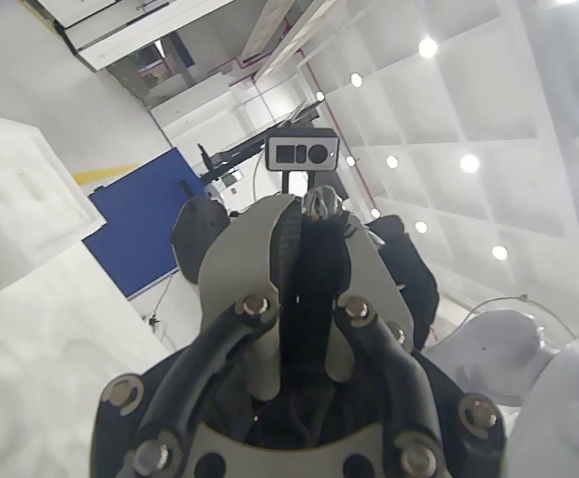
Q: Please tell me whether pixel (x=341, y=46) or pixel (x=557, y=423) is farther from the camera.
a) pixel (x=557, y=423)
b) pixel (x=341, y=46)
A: b
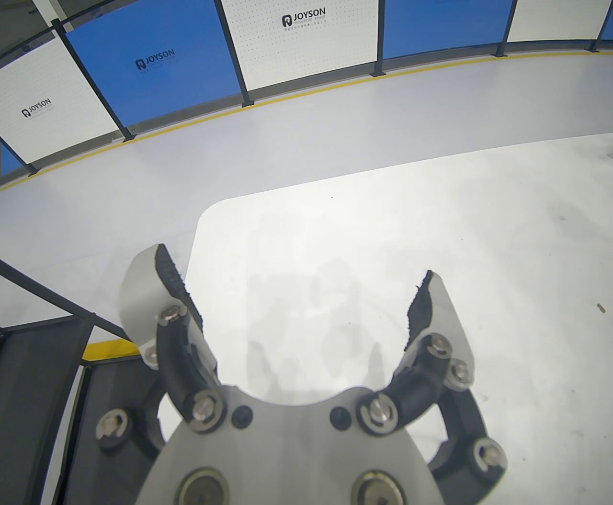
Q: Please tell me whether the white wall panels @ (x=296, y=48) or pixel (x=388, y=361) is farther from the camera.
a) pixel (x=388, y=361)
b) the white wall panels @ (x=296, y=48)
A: b
